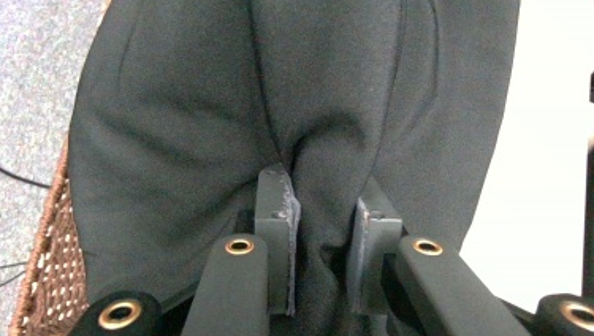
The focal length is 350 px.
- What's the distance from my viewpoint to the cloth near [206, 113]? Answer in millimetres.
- Roughly 98 millimetres.
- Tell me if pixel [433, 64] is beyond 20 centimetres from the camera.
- No
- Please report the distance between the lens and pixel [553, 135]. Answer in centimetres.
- The depth is 38.5 centimetres.
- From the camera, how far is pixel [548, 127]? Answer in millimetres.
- I'd say 386 millimetres.
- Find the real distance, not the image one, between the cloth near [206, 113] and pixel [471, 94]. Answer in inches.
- My estimate is 3.4 inches.
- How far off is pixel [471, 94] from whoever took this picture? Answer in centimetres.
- Approximately 11.6 centimetres.
